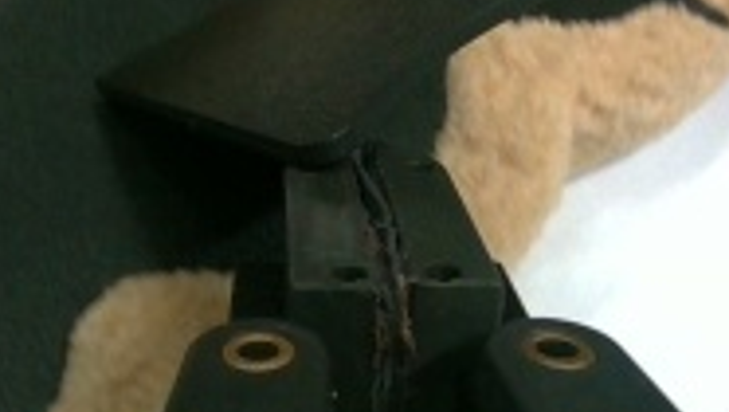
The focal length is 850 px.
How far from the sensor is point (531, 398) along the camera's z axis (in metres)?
0.069

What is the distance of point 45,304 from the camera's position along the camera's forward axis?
0.400 feet

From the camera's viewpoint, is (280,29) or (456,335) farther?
(280,29)

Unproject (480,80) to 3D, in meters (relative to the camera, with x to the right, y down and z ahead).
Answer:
(0.020, -0.023, 0.157)

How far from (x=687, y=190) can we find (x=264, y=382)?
5.71 inches

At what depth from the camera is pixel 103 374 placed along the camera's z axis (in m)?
0.114

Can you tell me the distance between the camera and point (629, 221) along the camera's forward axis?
0.601 ft

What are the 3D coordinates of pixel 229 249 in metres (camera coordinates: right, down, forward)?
(-0.021, 0.007, 0.129)

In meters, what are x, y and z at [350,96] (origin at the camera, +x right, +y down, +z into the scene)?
(-0.002, -0.012, 0.094)

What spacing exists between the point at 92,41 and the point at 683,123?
0.133 m

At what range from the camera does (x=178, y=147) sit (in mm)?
139

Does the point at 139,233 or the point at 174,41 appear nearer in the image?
the point at 139,233

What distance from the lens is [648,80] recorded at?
166 mm

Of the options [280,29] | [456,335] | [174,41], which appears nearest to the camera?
[456,335]

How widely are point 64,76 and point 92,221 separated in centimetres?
3.2

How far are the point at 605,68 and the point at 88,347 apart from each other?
0.347 ft

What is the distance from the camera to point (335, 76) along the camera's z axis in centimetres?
9.9

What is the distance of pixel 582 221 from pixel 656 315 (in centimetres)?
2.4

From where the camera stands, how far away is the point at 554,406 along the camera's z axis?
2.70 inches

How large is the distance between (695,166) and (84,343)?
0.139 m

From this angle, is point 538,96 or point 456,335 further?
point 538,96

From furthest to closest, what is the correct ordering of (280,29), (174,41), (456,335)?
(174,41)
(280,29)
(456,335)

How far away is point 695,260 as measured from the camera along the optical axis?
180 millimetres
